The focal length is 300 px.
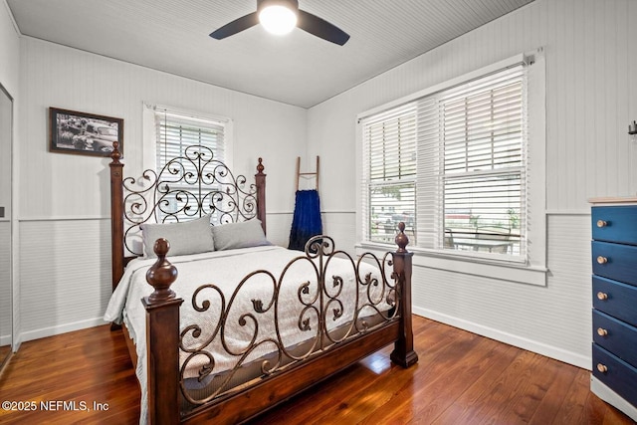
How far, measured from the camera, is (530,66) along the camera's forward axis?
7.44 ft

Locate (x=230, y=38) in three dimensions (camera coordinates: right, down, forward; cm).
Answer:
(-78, -155, 268)

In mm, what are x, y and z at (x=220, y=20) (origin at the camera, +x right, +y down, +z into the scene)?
(-790, -1548, 2434)

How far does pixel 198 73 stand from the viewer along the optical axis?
3336 mm

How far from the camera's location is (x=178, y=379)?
1188 millimetres

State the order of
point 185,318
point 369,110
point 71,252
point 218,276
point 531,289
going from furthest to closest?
point 369,110, point 71,252, point 531,289, point 218,276, point 185,318

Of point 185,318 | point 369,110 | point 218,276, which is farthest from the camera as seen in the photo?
point 369,110

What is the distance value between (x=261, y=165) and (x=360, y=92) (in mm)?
1528

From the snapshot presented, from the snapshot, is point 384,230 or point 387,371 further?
point 384,230

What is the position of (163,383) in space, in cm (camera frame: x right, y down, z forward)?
(-59, 65, 114)

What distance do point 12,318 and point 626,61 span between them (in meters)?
4.56

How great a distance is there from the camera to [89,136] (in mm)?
2865

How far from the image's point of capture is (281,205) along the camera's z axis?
4.27 meters

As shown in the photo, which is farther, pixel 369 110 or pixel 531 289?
pixel 369 110

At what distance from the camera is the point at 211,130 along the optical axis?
366 centimetres

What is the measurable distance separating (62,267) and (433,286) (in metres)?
3.46

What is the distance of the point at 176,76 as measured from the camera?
3.39 metres

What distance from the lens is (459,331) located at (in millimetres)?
2664

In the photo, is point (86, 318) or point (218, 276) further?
point (86, 318)

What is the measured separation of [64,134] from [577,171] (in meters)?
4.17

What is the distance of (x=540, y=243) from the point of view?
224cm

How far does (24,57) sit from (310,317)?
325 centimetres

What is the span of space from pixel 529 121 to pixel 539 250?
969 millimetres
